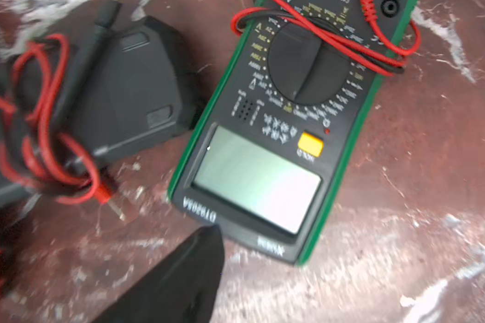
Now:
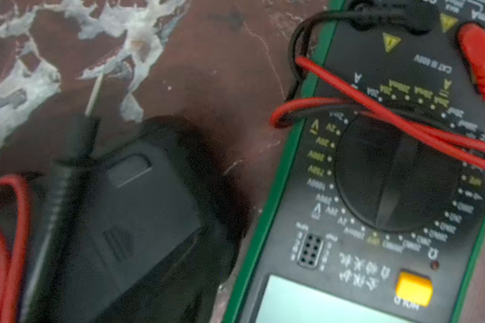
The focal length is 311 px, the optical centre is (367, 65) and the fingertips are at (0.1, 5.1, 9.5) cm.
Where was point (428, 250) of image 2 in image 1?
[324, 120]
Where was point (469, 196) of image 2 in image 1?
[353, 86]
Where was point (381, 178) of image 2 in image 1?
[296, 63]
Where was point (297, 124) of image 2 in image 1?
[247, 26]
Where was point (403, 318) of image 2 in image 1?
[303, 167]
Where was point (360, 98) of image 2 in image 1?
[288, 8]
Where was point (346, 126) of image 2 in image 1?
[278, 29]
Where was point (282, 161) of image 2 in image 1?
[235, 49]
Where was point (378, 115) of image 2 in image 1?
[298, 21]
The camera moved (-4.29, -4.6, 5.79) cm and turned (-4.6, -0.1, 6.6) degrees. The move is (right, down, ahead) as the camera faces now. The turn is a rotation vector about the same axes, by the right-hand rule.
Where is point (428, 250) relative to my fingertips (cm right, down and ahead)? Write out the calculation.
Match in image 1: (324, 120)
Lens distortion: small
With the camera's turn undone = (324, 120) rotated by (4.6, 0.1, -6.6) degrees = (330, 99)
Shift in y = 99 - 250 = -151 px
Pixels from centre = 99 - 65 = 34 px
Depth = (focal length · move down - pixels from centre · move ahead) / shift = (311 · (-4.6) - 34 · 5.79) / (-151) = (-1430.6 - 196.86) / (-151) = -1627.46 / (-151) = 10.8 cm
Right of the camera ≈ 2.1 cm
Down from the camera ≈ 6.0 cm
Offset = (right, down, depth) - fingertips = (2.1, 6.0, 10.8) - (0.1, 5.1, 9.5) = (2.0, 0.9, 1.3) cm
Between the fingers? maybe
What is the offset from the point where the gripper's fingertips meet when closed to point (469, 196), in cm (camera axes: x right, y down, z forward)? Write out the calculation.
Match in image 1: (353, 86)
Lens distortion: small
With the camera's turn undone = (353, 86) rotated by (4.6, 0.1, -6.6) degrees = (355, 62)
Shift in y = 62 - 196 = -134 px
Pixels from centre = 62 - 65 = -3 px
Depth = (focal length · move down - pixels from centre · move ahead) / shift = (311 · (-4.6) - (-3) · 5.79) / (-134) = (-1430.6 - (-17.37)) / (-134) = -1413.23 / (-134) = 10.5 cm
Right of the camera ≈ 3.4 cm
Down from the camera ≈ 4.1 cm
Offset = (right, down, depth) - fingertips = (3.4, 4.1, 10.5) - (0.1, 5.1, 9.5) = (3.3, -1.0, 1.0) cm
Between the fingers? maybe
